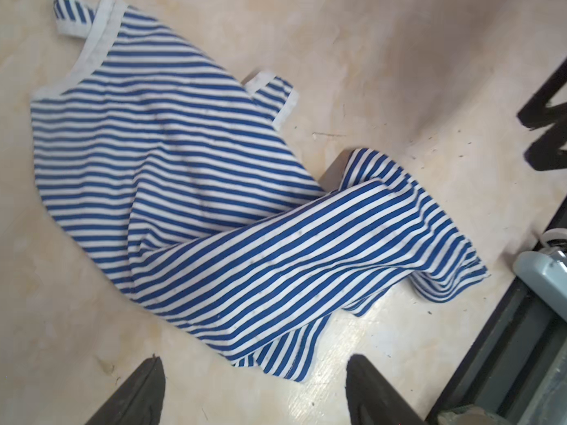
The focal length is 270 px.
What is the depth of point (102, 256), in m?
0.258
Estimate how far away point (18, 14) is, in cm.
29.7
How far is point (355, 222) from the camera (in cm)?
21.8
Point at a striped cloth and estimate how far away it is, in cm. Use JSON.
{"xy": [173, 183], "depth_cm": 27.2}
